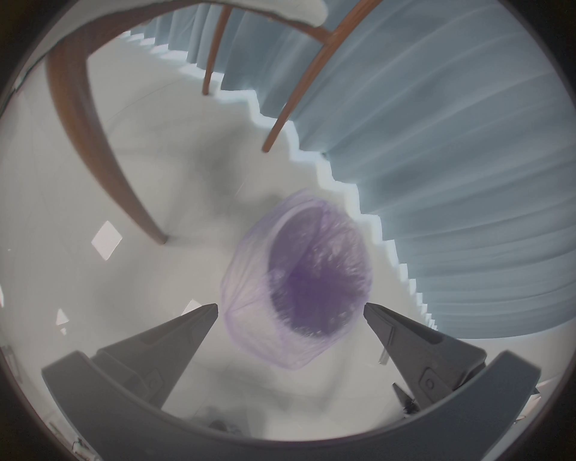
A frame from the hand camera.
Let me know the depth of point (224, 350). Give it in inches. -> I'd estimate 14.1 in.
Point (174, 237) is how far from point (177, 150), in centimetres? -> Around 27.5 cm.
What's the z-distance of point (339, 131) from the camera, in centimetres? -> About 49.1 cm.
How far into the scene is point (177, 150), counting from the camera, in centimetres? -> The camera is 39.0 cm from point (177, 150).
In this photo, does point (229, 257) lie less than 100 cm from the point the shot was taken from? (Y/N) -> Y.
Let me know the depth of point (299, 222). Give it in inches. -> Close to 11.3 in.
